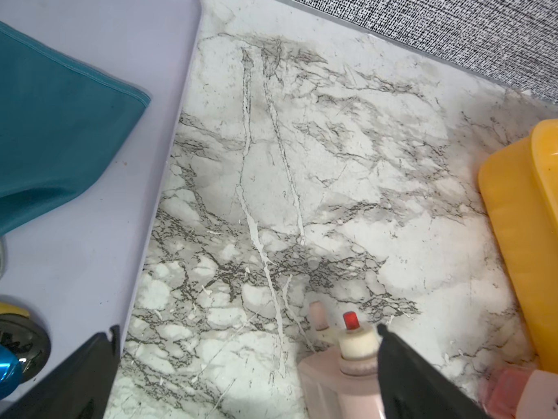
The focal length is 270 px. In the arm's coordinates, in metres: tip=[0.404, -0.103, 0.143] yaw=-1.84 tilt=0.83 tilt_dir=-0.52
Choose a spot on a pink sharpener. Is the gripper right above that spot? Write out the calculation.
Pink sharpener: pixel (335, 381)
Where the gripper would land: (195, 312)
Offset right in the picture ≈ 0.085 m
Offset up in the picture ≈ -0.037 m
Picture right, in the arm's axes = (cos(yaw), sin(yaw)) = (cos(-1.84), sin(-1.84)) = (-0.266, -0.964)
Picture up, in the arm's axes = (-sin(yaw), cos(yaw)) = (0.964, -0.266)
Move = offset right × picture right + offset up × picture up = 0.085 × (-0.266, -0.964) + (-0.037) × (0.964, -0.266) = (-0.058, -0.072) m
Goal = tip + move = (0.404, -0.103) + (-0.058, -0.072) = (0.346, -0.175) m
Length of the move = √((-0.058)² + (-0.072)²) = 0.092 m
Lined up (within 0.02 m)? 0.092 ≥ 0.02, so no
